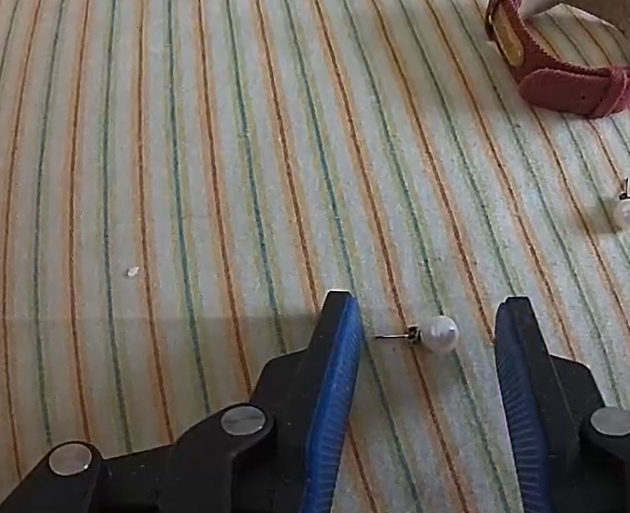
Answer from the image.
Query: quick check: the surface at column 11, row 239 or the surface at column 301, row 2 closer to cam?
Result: surface at column 11, row 239
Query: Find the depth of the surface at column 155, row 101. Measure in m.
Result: 0.152
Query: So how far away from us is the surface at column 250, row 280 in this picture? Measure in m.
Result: 0.134
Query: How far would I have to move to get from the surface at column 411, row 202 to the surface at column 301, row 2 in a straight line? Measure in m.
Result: 0.078
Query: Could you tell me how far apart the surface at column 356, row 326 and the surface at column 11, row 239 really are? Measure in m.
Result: 0.089
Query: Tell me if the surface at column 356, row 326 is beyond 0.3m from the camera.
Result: Nope.
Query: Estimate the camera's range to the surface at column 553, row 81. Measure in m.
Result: 0.150
